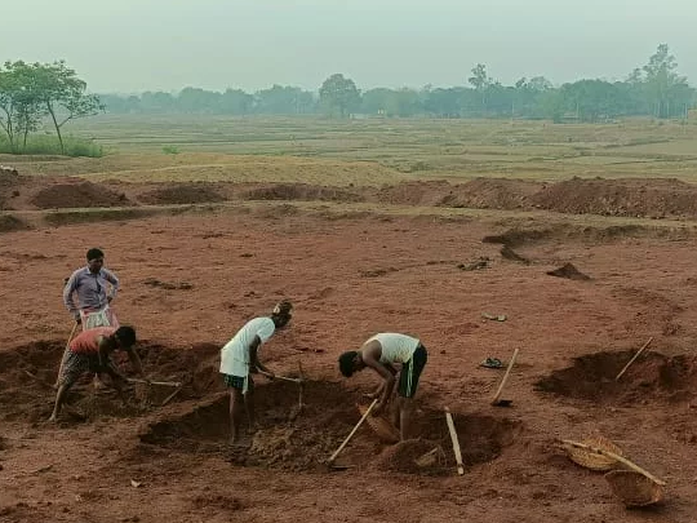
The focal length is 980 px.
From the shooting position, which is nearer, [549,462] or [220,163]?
[549,462]

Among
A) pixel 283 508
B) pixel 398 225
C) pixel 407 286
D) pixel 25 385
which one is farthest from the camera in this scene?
pixel 398 225

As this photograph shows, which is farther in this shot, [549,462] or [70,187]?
[70,187]

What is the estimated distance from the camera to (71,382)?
35.5 feet

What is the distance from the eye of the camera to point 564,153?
193 ft

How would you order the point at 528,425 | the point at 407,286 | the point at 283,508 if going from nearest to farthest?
1. the point at 283,508
2. the point at 528,425
3. the point at 407,286

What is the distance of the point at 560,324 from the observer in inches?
567

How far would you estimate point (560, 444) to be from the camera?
9.64 meters

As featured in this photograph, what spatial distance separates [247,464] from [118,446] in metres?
1.31

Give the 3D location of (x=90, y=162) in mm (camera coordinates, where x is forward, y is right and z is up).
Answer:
(42684, -10965, 4213)

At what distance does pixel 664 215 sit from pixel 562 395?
55.6 ft

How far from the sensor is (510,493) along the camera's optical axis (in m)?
8.76

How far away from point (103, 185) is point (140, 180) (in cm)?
383

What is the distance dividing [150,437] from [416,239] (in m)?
14.5

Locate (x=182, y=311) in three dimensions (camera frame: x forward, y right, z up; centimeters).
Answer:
(1566, -262, -81)

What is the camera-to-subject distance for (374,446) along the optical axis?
999 centimetres

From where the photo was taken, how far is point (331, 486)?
29.8ft

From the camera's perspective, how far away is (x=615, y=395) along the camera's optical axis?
11984 mm

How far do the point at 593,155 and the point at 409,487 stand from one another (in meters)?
50.4

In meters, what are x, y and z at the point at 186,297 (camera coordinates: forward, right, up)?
(16.95, -2.77, -0.63)

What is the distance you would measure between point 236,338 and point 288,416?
1.50 m

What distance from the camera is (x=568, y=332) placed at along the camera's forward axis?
13868mm

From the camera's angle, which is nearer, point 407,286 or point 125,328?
point 125,328
